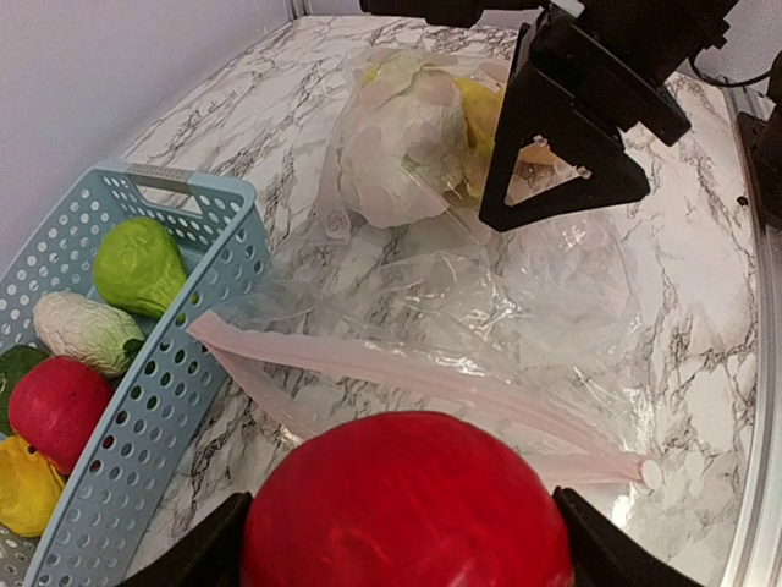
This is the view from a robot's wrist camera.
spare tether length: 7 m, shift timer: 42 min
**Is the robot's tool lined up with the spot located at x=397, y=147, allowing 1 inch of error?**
no

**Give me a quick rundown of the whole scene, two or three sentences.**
A light blue perforated basket holding colorful produce-like items sits on the left of a marble-patterned surface. A clear zip bag with a pink seal lies in the middle, with some pale and yellow items in its far end. A shiny red round object is up close at the bottom between dark gripper fingers, and another black gripper reaches in from the top right.

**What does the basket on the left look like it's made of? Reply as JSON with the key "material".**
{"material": "plastic"}

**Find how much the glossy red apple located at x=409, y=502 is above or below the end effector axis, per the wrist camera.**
up by 1.2 inches

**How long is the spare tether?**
The spare tether is 7 m long.

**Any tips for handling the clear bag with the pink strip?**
Pinch the edge gently, don't tear it.

